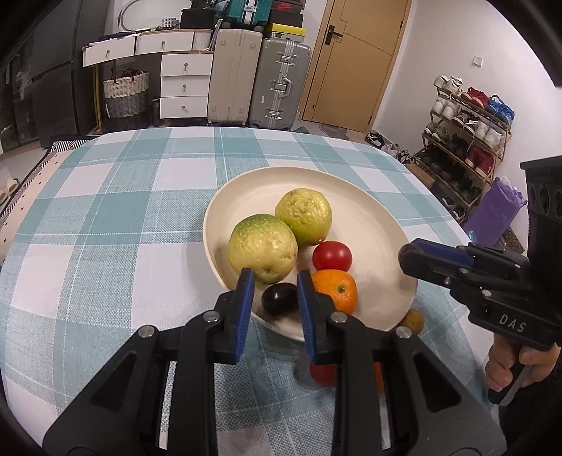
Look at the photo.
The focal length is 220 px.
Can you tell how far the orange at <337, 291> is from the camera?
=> 14 centimeters
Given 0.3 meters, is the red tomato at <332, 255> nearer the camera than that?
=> yep
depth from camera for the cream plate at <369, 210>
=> 26 centimeters
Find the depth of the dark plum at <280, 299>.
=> 14 centimeters
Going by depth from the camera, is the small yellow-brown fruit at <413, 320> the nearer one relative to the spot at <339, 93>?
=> yep
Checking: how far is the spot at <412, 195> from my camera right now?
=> 38 centimeters
